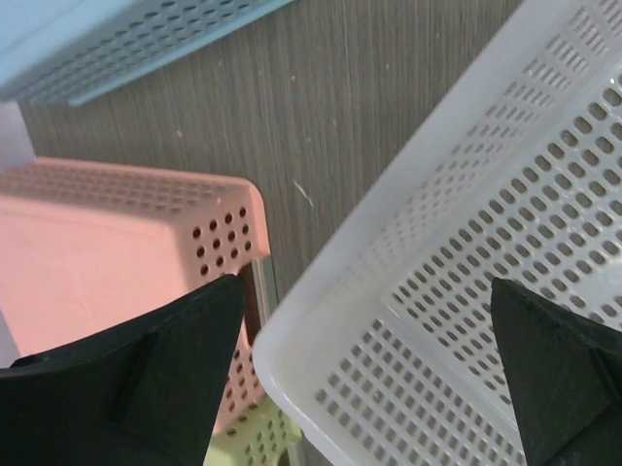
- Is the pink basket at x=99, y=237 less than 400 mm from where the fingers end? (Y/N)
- Y.
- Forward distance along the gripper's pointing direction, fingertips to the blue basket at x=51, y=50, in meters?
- 0.167 m.
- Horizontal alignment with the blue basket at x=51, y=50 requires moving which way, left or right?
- Left.
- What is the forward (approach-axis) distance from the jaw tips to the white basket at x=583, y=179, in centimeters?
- 9.4 cm.
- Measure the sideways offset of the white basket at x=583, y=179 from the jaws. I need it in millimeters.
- Right 122 mm.
